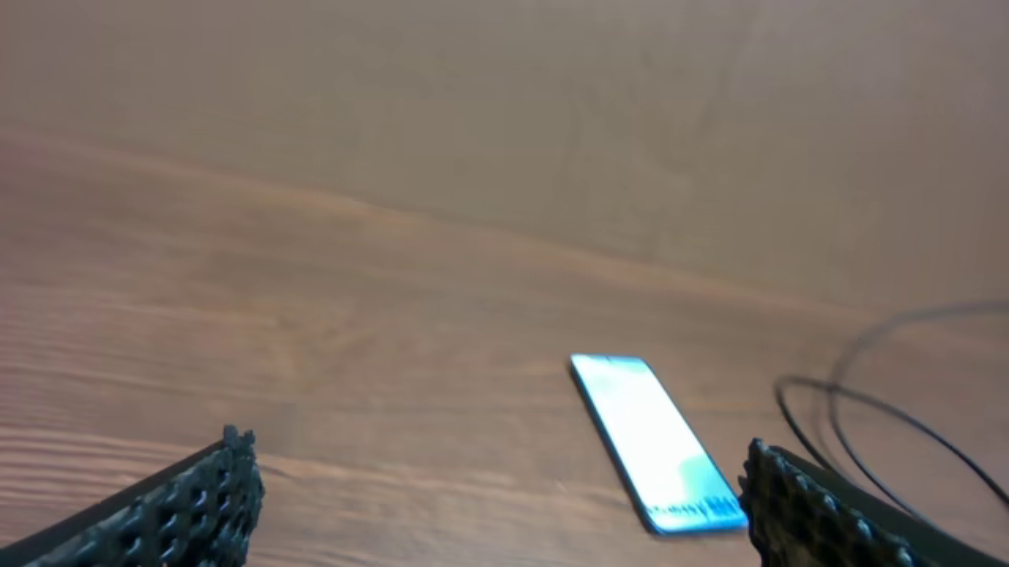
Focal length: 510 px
### What would a ruler say the phone at pixel [685, 498] is, lengthwise? I need it in mm. A rough figure will do. Reply in plain English.
I make the phone at pixel [685, 498] about 157 mm.

### Estimate depth: the phone at pixel [685, 498]. I need it in mm. A rough figure will do. Reply in plain English.
About 323 mm.

